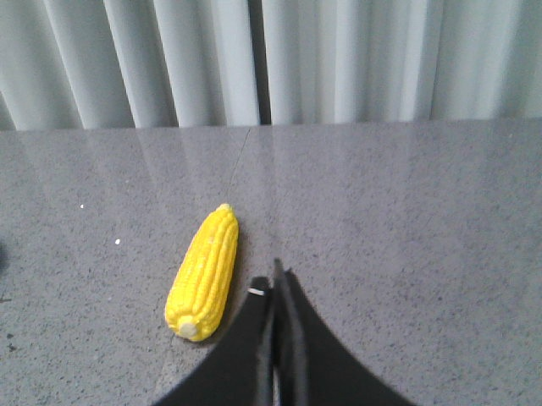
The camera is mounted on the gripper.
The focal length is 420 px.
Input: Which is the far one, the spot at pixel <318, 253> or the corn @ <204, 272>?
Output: The spot at pixel <318, 253>
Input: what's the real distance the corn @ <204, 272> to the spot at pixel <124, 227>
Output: About 19.5 cm
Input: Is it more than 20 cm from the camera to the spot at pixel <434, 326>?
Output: Yes
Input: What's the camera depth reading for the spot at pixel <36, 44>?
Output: About 75.9 cm
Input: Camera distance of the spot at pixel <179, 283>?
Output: About 35.7 cm
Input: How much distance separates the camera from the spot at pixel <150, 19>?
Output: About 72.1 cm
